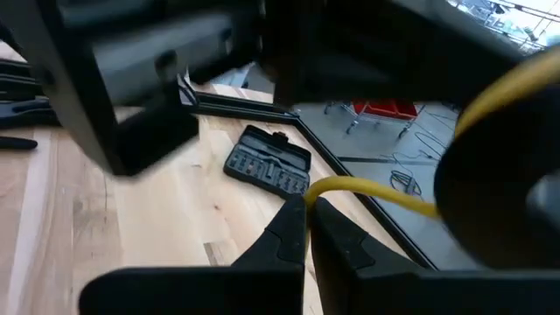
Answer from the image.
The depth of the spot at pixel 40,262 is 10.5 inches.
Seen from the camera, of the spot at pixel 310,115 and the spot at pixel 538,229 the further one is the spot at pixel 310,115.
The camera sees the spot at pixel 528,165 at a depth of 2.7 inches.
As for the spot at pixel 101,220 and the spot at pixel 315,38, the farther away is the spot at pixel 101,220.
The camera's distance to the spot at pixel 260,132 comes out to 24.5 inches.
